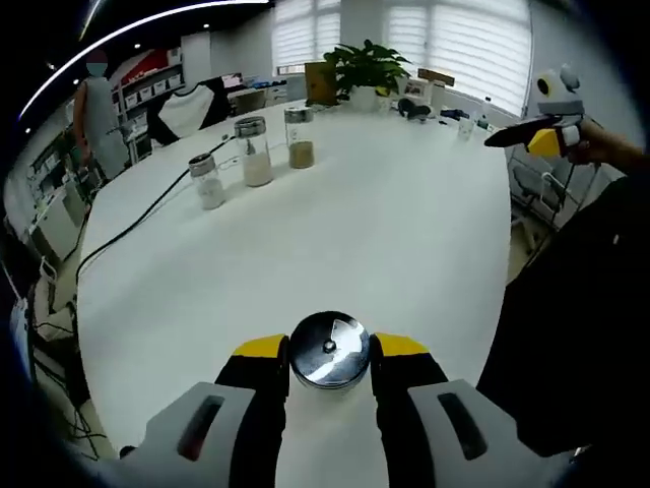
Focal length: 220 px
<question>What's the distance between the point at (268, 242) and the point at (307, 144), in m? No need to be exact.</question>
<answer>0.23 metres</answer>
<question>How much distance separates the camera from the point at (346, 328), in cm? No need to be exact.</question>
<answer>11 centimetres</answer>
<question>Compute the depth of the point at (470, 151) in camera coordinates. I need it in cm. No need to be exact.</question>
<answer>56 centimetres</answer>
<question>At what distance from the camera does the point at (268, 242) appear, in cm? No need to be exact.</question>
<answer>27 centimetres</answer>
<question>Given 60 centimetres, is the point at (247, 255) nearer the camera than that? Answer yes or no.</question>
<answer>yes</answer>
